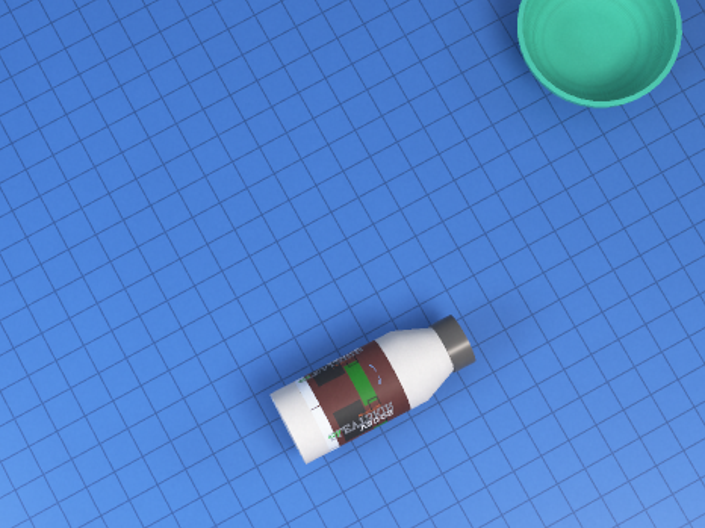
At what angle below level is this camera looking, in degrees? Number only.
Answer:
80
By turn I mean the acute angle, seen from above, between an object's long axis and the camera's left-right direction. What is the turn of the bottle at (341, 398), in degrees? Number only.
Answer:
28
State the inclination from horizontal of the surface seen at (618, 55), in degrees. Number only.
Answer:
0
